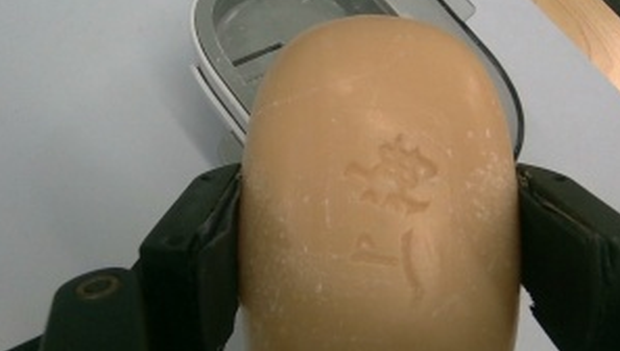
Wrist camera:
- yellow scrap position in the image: no yellow scrap in this image
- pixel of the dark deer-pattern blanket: not in view
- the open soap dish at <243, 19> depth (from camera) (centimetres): 17.9
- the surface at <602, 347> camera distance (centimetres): 6.8
